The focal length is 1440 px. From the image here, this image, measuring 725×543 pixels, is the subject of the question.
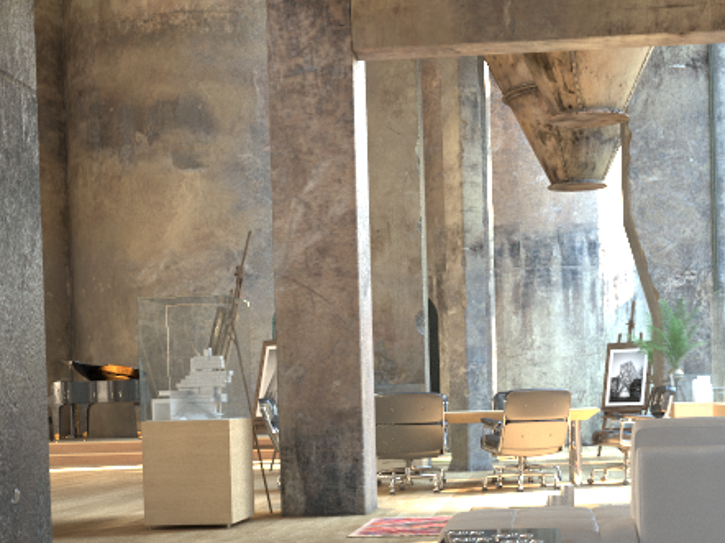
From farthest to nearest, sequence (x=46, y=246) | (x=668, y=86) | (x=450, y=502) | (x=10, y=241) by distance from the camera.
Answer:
1. (x=46, y=246)
2. (x=668, y=86)
3. (x=450, y=502)
4. (x=10, y=241)

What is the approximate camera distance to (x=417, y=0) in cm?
1050

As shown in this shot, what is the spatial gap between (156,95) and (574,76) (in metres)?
11.5

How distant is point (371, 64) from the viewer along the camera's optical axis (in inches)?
694

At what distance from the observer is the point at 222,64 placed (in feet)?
81.0

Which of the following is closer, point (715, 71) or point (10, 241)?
point (10, 241)

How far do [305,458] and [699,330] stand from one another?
24.3 feet

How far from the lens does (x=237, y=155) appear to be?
24.6 m

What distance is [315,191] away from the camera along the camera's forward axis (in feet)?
34.4

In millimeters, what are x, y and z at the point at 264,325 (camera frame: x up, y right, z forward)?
(-929, -1639, 24444)

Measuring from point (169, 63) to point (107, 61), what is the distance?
121 cm

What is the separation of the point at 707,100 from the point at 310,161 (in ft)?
24.7

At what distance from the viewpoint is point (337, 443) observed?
1031 centimetres

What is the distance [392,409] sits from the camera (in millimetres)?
12346

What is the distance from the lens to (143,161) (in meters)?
24.7

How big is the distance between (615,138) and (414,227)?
363 centimetres

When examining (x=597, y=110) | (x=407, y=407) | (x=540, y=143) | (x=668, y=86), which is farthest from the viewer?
(x=540, y=143)

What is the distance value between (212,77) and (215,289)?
3513 millimetres

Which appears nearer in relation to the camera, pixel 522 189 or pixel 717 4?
pixel 717 4

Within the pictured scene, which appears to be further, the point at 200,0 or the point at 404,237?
the point at 200,0

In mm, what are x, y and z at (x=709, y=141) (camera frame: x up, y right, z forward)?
(1459, 3951, 16551)

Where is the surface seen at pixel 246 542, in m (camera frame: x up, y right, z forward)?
(-1.60, -0.69, 8.44)

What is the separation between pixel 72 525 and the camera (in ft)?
33.1
